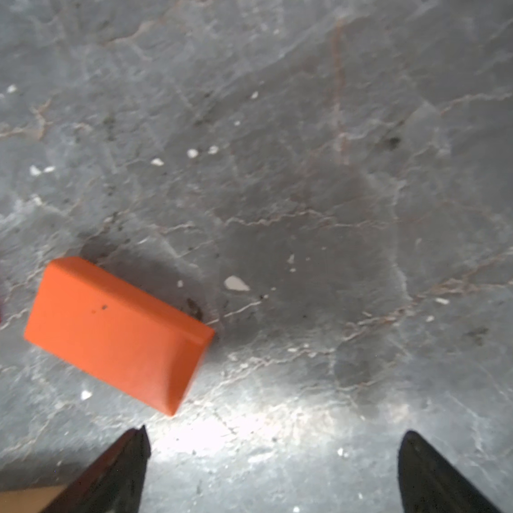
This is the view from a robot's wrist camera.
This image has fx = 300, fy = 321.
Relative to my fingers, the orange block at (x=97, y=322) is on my left.
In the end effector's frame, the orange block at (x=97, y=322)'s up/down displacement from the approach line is 3 cm up.
